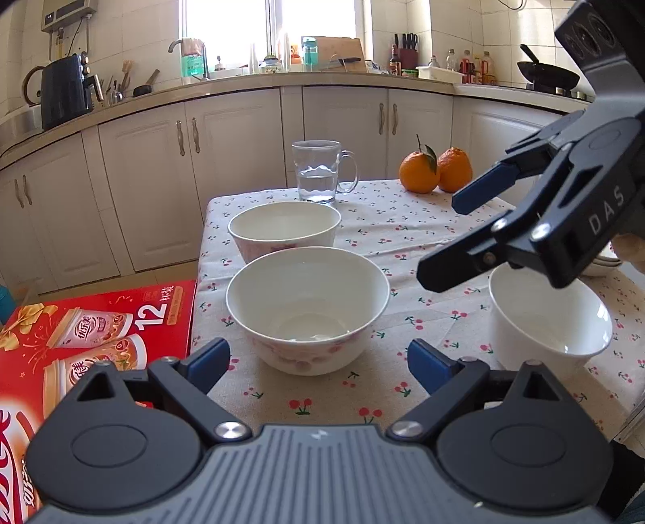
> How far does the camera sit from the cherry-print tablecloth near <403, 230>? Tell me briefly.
Somewhere near 0.402 meters.
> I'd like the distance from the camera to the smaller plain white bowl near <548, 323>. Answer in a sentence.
It's about 0.217 meters away.
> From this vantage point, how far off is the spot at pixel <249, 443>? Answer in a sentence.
It's 0.054 meters away.
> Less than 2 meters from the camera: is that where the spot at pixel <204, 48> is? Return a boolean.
True
